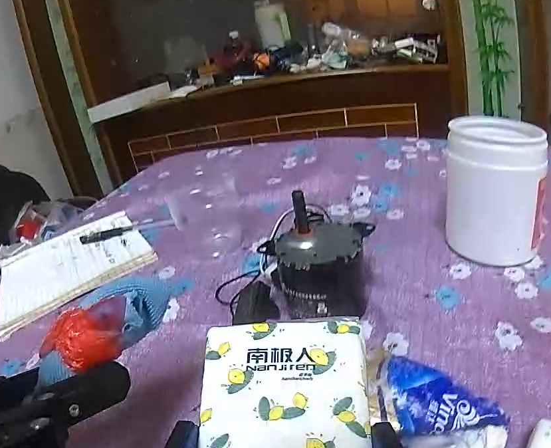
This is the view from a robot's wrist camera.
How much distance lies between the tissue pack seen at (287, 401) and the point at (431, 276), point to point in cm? 22.3 centimetres
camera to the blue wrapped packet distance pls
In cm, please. 15.3 centimetres
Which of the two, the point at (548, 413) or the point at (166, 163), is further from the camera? the point at (166, 163)
